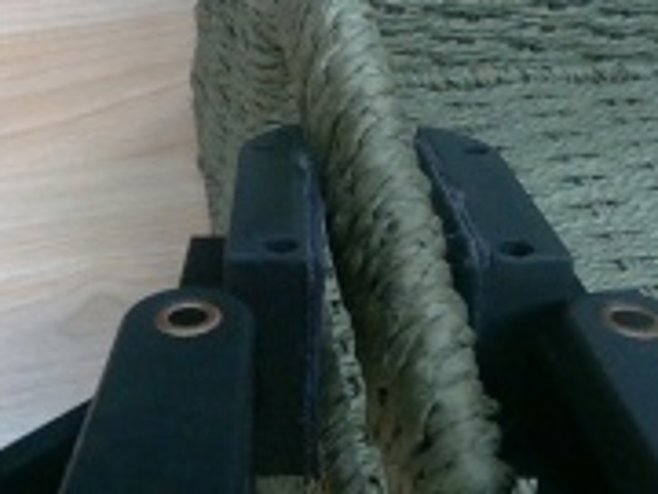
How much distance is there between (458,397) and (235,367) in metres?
0.020

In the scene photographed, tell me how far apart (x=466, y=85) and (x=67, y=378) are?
0.144 metres

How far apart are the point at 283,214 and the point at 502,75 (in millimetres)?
179

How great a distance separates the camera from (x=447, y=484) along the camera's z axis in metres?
0.068

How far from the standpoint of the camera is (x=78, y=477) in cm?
5.6

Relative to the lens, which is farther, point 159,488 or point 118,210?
point 118,210

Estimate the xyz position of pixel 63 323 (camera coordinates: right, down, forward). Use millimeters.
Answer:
(-64, 18, 190)

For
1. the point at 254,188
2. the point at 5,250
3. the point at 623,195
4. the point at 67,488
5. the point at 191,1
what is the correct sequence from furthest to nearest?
the point at 191,1 → the point at 623,195 → the point at 5,250 → the point at 254,188 → the point at 67,488

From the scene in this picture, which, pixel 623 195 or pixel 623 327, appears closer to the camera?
pixel 623 327

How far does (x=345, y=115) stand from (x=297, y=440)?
0.120ft

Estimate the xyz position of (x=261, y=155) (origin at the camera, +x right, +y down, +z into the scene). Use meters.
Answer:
(-0.009, -0.012, 0.099)

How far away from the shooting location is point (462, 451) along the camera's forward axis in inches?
2.71

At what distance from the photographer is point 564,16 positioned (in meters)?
0.236

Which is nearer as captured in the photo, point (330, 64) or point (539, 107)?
point (330, 64)

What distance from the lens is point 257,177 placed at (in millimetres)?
93

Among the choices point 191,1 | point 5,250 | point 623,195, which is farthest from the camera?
point 191,1

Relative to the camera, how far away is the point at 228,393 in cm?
6.5

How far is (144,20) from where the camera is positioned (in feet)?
0.833

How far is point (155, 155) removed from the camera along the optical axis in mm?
224

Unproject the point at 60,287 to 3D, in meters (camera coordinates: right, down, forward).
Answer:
(-0.067, 0.010, 0.195)

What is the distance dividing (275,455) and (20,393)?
0.115 m

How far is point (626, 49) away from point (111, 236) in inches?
6.69

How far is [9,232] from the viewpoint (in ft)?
0.661
